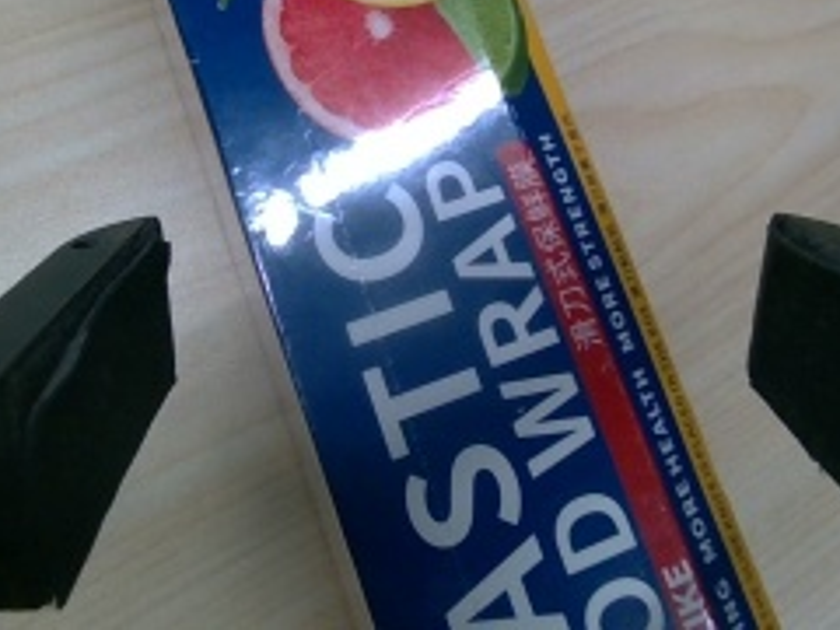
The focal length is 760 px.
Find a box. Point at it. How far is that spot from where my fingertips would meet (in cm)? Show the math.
Where the fingertips would meet: pixel (453, 260), depth ≈ 11.4 cm
Box: pixel (435, 225), depth ≈ 9.8 cm
Forward = object depth - fingertip depth = 9.8 - 11.4 = -1.6 cm
Right of the fingertips ≈ -0.4 cm
Down from the fingertips ≈ -0.5 cm
Total distance = √(forward² + right² + down²) = √((-1.6)² + (-0.4)² + (-0.5)²) = 1.7 cm
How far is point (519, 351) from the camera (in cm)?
9.6
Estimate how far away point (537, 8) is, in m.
0.172
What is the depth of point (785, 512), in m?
0.158
